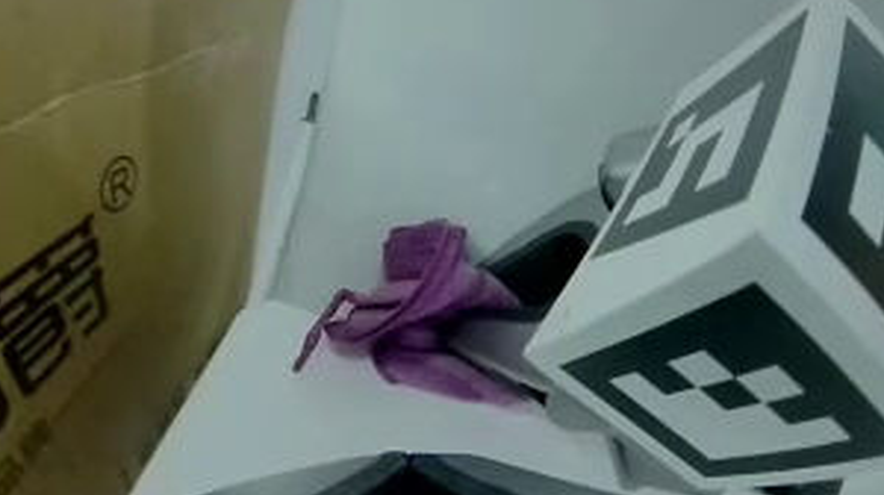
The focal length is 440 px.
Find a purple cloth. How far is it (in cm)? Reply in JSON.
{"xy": [431, 287], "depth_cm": 19.2}
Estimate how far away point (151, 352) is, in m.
0.333
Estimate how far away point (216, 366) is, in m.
0.199
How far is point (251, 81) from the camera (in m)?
0.371
